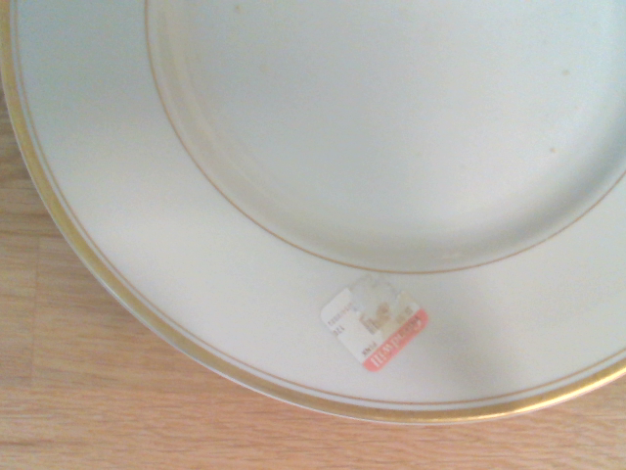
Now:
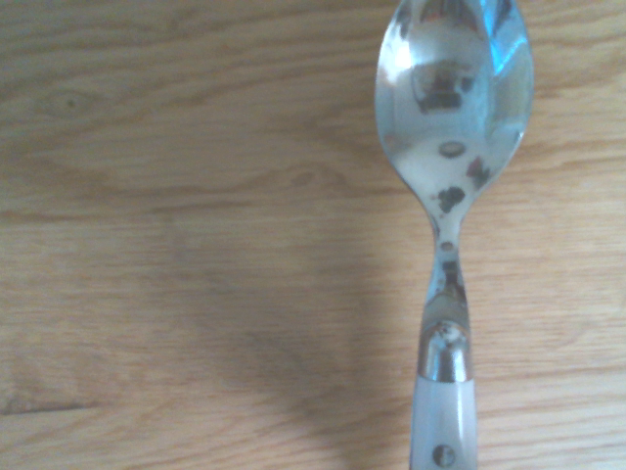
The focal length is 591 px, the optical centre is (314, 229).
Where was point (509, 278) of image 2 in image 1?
out of view
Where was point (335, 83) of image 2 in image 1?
out of view
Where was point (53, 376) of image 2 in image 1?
out of view
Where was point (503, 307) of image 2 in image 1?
out of view
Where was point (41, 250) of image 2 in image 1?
out of view
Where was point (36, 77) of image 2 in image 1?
out of view
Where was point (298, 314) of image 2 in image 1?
out of view
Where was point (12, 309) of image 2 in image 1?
out of view
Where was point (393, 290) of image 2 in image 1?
out of view
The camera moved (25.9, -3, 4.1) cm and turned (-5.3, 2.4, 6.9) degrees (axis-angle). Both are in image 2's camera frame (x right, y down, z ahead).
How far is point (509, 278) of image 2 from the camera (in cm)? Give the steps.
Same point in image 1: out of view, so can't triangulate
Depth ≈ 16.9 cm
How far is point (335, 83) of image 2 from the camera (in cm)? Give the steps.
Same point in image 1: out of view, so can't triangulate
Depth ≈ 16.4 cm
